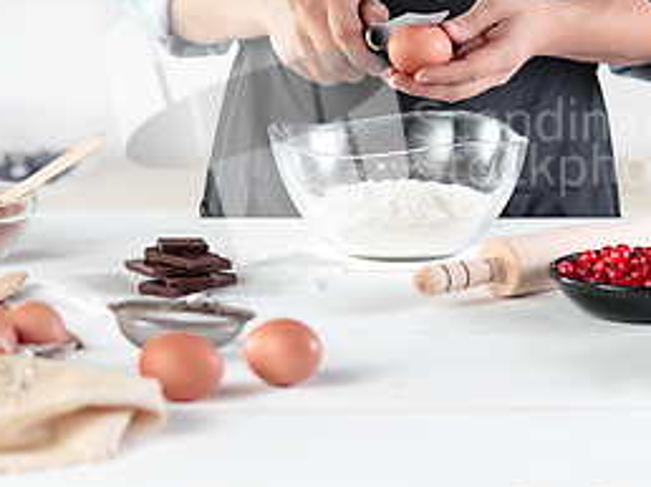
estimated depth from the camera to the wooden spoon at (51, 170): 4.8 feet
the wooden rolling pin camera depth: 4.7 feet
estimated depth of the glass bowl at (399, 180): 5.0 feet
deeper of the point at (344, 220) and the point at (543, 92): the point at (543, 92)
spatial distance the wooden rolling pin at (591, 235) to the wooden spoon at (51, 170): 1.4 feet
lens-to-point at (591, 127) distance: 5.8 feet
